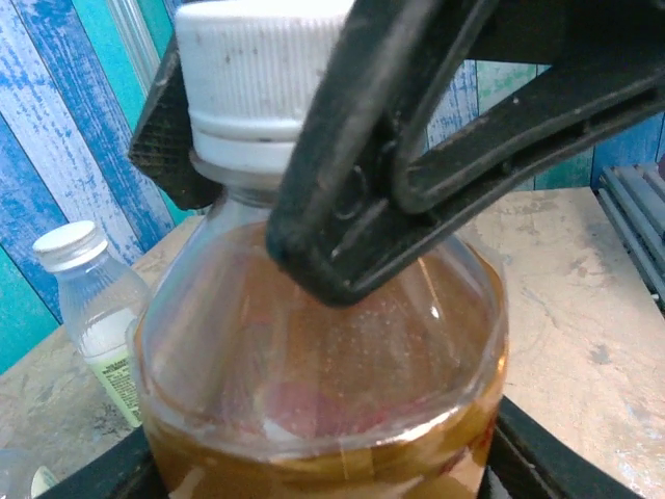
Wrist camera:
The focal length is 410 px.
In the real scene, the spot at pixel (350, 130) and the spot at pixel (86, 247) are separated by 277 millimetres, point to point.
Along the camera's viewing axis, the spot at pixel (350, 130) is 36 millimetres out.
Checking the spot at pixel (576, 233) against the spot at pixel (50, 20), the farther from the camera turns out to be the spot at pixel (50, 20).
